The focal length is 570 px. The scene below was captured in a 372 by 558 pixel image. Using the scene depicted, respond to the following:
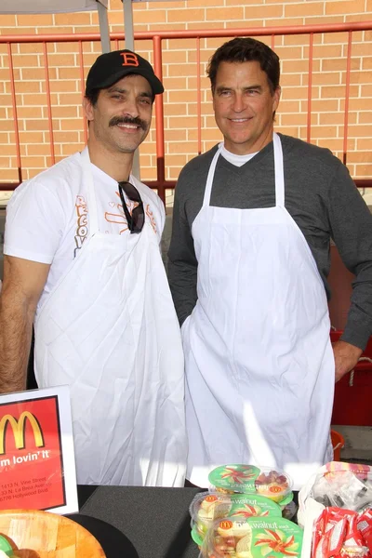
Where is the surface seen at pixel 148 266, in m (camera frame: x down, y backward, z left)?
(-0.04, -1.69, 0.11)

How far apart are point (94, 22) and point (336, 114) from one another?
2.04 metres

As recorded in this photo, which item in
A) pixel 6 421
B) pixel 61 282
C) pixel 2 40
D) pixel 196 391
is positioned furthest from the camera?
pixel 2 40

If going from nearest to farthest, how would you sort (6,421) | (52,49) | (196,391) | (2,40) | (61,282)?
(6,421) → (61,282) → (196,391) → (2,40) → (52,49)

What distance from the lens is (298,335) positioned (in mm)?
1726

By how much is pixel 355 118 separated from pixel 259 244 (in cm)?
288

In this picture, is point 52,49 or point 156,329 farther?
point 52,49

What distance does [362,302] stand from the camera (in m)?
1.81

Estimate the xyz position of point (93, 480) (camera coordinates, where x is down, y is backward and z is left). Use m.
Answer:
(0.58, -1.64, 0.27)

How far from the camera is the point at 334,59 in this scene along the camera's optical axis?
13.8ft

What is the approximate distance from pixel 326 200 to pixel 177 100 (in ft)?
9.20

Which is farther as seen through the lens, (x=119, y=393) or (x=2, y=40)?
(x=2, y=40)

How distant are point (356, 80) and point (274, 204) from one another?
294 centimetres

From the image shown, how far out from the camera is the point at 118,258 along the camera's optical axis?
1601 mm

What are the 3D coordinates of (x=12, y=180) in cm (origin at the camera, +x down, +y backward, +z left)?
(-80, -464, 141)

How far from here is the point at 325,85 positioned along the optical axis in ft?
13.9

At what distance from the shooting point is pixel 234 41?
177 centimetres

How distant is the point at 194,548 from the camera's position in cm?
101

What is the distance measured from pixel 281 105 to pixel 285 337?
9.69ft

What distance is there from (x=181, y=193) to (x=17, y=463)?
3.69 ft

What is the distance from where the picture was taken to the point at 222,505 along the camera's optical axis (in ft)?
3.31

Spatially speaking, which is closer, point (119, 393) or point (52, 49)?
point (119, 393)

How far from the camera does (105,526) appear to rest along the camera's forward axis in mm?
1072
